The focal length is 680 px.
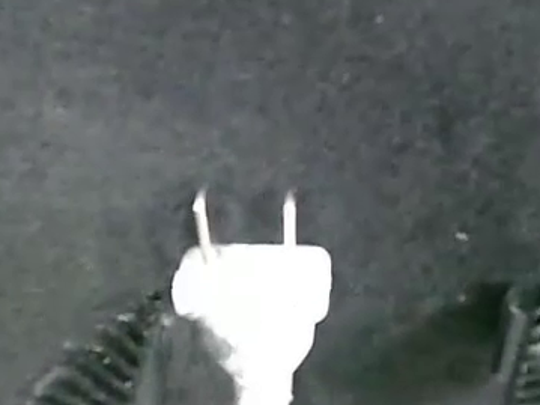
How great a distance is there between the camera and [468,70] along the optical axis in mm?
96

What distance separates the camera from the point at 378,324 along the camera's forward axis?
11.6cm

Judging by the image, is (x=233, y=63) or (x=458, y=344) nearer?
(x=233, y=63)

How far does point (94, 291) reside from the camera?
0.375 ft

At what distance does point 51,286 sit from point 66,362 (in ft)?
0.065

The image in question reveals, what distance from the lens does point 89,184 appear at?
0.346 feet

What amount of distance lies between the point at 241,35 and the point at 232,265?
0.120ft

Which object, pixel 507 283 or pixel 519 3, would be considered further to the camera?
pixel 507 283

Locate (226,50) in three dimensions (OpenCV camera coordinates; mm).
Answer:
(-6, -21, 95)

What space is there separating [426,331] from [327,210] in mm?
29

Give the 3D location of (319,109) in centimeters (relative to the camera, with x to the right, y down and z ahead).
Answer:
(0.7, -1.3, 9.9)

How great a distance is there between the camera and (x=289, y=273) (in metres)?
0.108

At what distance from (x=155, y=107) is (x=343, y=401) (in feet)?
0.207

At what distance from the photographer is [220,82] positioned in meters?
0.097

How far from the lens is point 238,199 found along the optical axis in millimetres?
106

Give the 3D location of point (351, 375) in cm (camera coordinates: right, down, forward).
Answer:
(1.4, 3.1, 12.1)

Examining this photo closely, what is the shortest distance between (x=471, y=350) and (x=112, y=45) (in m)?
0.077

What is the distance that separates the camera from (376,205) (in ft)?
0.347

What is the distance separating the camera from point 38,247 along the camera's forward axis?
0.111 metres

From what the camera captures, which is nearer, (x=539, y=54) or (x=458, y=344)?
(x=539, y=54)

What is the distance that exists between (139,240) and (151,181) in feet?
0.036
